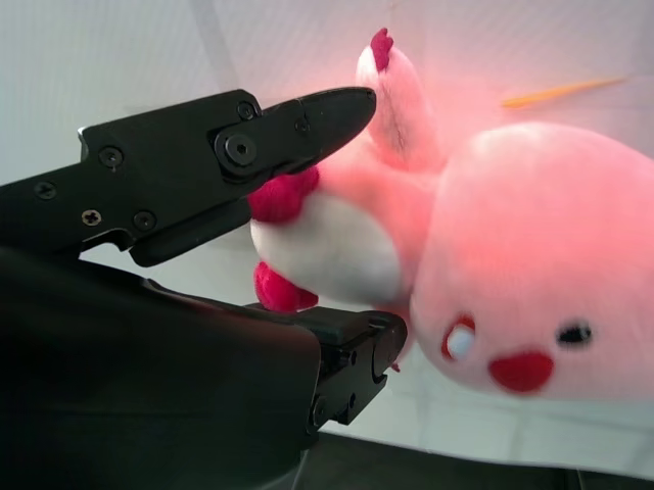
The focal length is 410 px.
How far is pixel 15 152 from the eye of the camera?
0.863 ft

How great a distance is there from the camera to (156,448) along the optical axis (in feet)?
0.199

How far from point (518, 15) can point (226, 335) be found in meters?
0.157

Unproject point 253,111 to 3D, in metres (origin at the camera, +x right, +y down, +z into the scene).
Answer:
(-0.017, -0.030, 0.089)

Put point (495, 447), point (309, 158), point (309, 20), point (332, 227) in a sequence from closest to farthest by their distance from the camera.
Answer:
point (309, 158) < point (332, 227) < point (309, 20) < point (495, 447)

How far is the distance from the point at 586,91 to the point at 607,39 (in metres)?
0.020

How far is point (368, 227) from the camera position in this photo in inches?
5.51

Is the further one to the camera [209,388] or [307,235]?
[307,235]

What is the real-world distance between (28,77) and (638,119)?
0.301 m

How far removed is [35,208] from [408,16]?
0.490 ft

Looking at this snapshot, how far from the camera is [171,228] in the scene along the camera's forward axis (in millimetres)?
79

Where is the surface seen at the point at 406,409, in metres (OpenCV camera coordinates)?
(0.072, 0.154, 0.381)

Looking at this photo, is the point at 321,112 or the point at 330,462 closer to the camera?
the point at 321,112

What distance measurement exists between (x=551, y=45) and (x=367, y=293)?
119mm

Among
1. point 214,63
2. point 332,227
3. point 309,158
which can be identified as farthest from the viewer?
point 214,63

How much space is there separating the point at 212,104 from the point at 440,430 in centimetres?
40.0

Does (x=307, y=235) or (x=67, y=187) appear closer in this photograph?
(x=67, y=187)

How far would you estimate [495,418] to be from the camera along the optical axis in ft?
1.168

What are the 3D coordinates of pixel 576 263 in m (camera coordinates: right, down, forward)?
(0.075, 0.005, 0.121)

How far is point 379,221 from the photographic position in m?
0.140

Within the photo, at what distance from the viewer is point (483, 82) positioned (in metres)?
0.168

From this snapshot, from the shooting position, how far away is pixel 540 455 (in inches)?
15.12

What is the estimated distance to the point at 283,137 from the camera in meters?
0.093
